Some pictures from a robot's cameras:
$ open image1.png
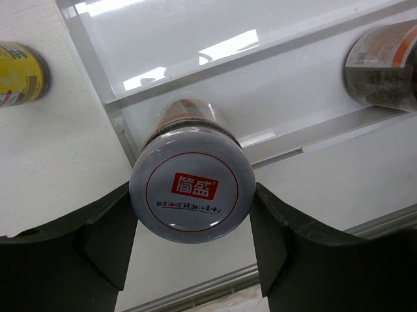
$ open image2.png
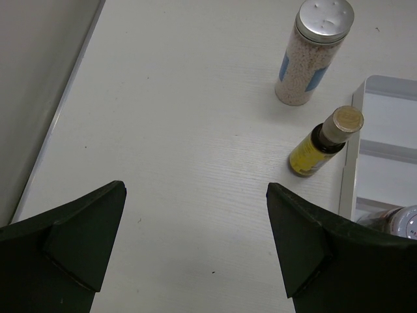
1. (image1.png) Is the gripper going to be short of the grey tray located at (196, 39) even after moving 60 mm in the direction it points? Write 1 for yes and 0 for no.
1
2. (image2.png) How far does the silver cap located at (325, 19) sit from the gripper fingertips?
About 244 mm.
